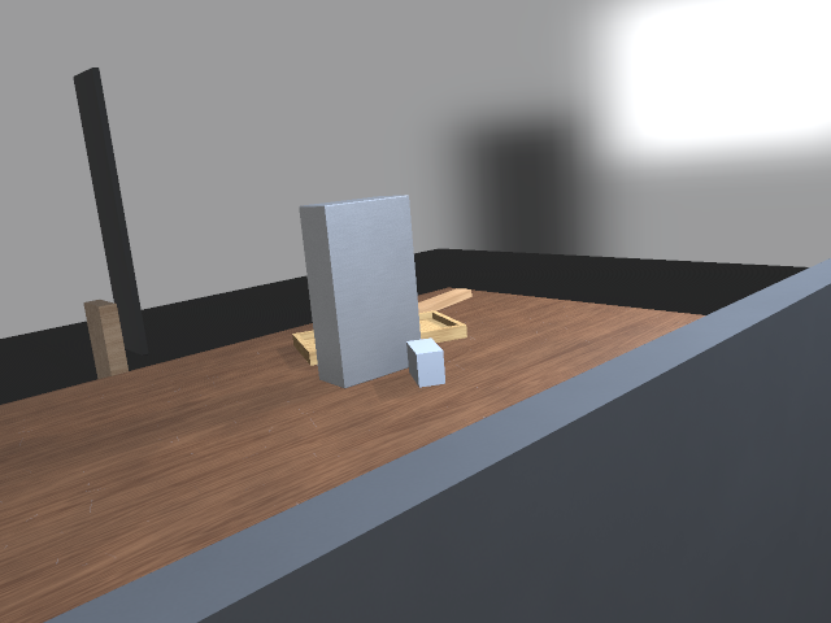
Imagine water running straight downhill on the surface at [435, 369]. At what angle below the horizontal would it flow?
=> 90 degrees
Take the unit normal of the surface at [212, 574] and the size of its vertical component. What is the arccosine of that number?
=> 0 degrees
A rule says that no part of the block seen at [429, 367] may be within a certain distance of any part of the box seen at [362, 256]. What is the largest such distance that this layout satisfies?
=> 0.012 m
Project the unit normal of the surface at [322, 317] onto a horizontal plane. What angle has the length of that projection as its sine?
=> 90 degrees
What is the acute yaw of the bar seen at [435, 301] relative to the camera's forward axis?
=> 37 degrees
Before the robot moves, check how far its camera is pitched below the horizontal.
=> 12 degrees
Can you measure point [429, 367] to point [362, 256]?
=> 0.124 m
